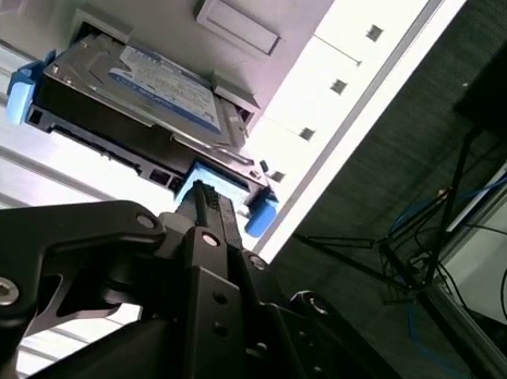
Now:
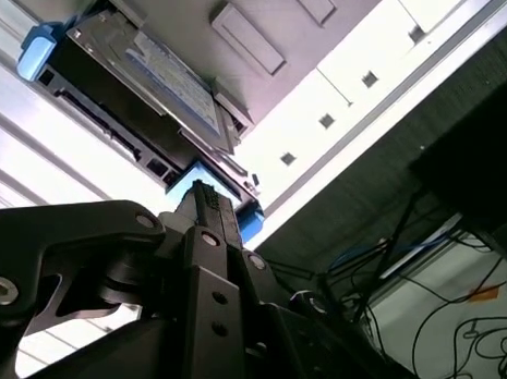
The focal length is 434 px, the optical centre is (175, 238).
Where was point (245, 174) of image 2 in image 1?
[251, 163]
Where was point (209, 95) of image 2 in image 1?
[209, 90]
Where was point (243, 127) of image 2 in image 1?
[250, 115]
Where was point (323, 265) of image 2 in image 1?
[382, 230]
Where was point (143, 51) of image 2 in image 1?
[130, 66]
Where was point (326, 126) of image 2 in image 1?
[339, 92]
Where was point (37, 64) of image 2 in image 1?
[22, 107]
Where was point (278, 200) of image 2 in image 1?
[308, 175]
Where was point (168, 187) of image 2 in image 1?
[175, 193]
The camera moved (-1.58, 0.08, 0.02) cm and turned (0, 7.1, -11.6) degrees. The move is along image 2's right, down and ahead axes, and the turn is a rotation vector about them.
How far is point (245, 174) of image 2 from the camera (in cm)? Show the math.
Match in image 1: (251, 163)
Lens distortion: small
Without the rotation = (251, 163) rotated by (0, -7.1, 11.6) degrees = (210, 175)
Disparity in x = 210 - 245 = -35 px
Pixels from centre = 210 - 175 = 35 px
Depth = (focal length × move right - pixels from centre × move ahead) / disparity = (434 × (-1.58) - 35 × 0.02) / (-35) = (-685.72 - 0.7) / (-35) = -686.42 / (-35) = 19.6 cm
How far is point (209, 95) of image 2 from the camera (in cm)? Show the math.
Match in image 1: (209, 90)
Lens distortion: small
Without the rotation = (209, 90) rotated by (0, -7.1, 11.6) degrees = (184, 95)
Disparity in x = 184 - 209 = -25 px
Pixels from centre = 184 - 175 = 9 px
Depth = (focal length × move right - pixels from centre × move ahead) / disparity = (434 × (-1.58) - 9 × 0.02) / (-25) = (-685.72 - 0.18) / (-25) = -685.9 / (-25) = 27.4 cm
